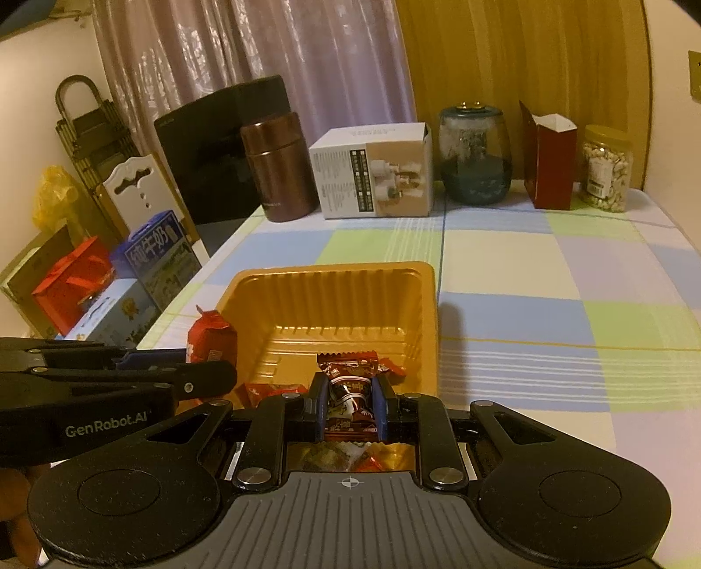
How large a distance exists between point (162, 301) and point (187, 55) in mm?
1346

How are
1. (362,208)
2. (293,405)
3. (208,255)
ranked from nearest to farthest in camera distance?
(293,405) → (362,208) → (208,255)

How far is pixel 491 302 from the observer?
336 millimetres

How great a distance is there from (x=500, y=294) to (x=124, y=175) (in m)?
1.42

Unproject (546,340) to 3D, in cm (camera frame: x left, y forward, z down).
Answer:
(-19.5, 28.0, 3.6)

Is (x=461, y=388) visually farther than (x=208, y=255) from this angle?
No

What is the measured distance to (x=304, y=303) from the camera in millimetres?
351

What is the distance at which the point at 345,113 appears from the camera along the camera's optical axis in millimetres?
1318

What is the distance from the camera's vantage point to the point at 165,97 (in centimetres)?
135.5

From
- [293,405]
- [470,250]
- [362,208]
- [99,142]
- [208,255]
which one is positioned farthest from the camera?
[99,142]

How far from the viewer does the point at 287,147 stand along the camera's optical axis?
516 millimetres

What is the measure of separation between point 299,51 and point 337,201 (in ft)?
3.73

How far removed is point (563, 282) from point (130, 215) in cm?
142.2

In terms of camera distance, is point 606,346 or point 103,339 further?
point 103,339

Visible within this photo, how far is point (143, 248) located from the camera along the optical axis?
75.2 cm

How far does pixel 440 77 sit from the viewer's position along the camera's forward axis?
470 mm

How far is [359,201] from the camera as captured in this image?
518 millimetres

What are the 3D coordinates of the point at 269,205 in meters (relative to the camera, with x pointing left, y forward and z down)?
(0.146, 0.579, -0.182)

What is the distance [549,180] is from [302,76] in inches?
49.54

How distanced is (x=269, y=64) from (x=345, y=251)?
4.347ft

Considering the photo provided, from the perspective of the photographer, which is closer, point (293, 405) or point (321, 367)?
point (293, 405)

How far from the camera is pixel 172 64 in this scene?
1205mm

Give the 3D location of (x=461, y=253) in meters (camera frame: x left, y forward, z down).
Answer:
(-0.150, 0.416, -0.066)
